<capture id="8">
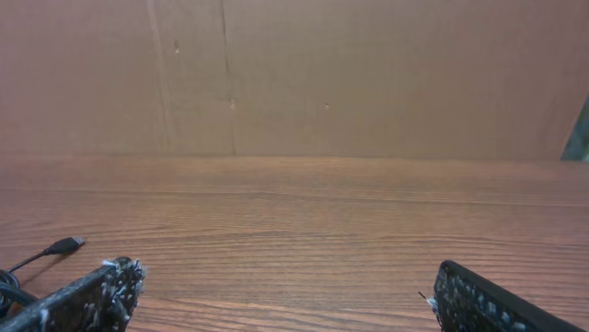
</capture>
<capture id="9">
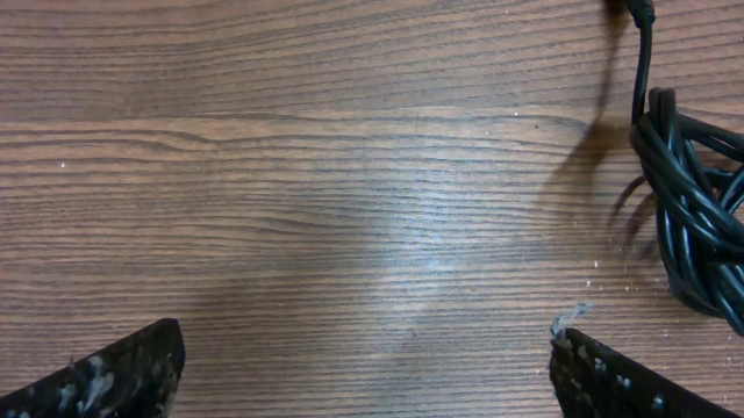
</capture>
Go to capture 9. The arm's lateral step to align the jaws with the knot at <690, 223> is 11.8 cm right.
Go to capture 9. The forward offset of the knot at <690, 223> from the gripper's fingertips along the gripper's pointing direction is 5.1 cm.
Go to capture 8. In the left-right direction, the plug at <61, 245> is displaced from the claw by 29.1 cm left.
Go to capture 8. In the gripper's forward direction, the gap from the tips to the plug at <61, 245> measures 22.2 cm.
